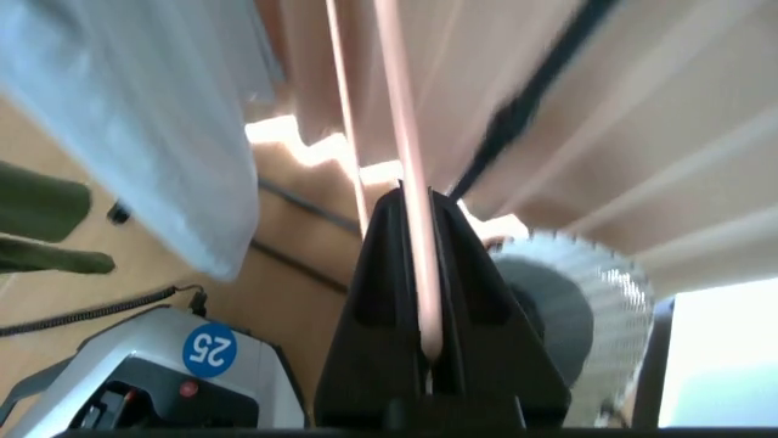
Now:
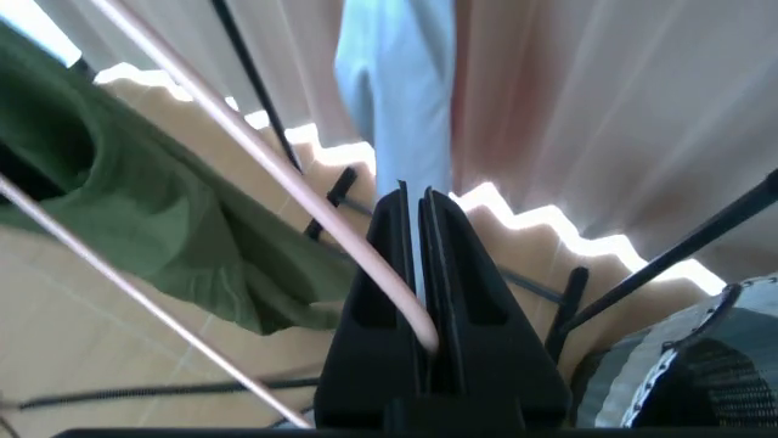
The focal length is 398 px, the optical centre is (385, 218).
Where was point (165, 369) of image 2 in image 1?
out of view
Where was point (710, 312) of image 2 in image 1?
hidden
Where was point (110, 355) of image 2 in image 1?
out of view
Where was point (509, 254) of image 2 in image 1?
[354, 207]
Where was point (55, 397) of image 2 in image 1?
out of view
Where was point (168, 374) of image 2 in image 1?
out of view
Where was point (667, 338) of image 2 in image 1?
hidden
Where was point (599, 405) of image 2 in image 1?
hidden
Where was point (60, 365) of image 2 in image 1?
out of view
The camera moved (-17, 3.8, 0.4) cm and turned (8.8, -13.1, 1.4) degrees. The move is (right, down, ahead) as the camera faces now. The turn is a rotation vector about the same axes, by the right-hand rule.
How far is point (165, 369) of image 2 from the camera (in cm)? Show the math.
In image 1: out of view, so can't triangulate
Depth: about 107.2 cm
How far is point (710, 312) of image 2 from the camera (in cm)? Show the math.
In image 1: hidden, so can't triangulate
Depth: about 55.0 cm
